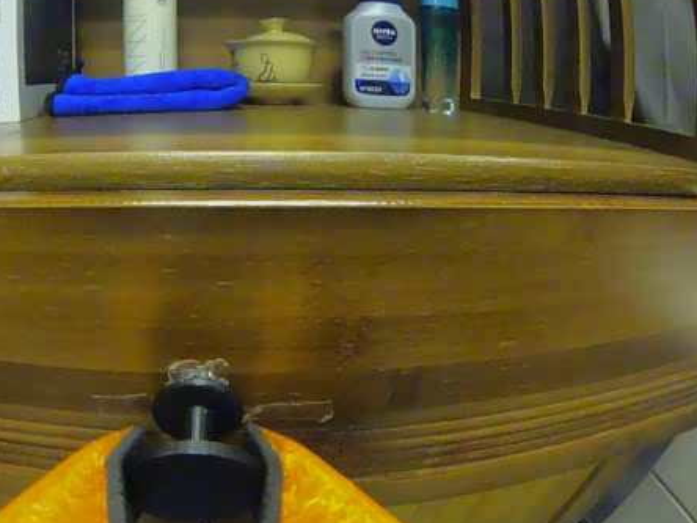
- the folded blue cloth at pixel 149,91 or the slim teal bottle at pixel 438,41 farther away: slim teal bottle
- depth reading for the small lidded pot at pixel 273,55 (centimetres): 38.2
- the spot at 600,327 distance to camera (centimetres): 18.4
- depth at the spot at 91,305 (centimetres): 13.4
